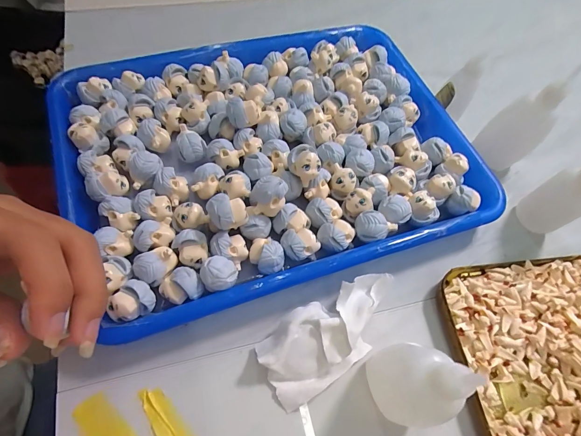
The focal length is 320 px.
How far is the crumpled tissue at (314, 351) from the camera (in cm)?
21.6
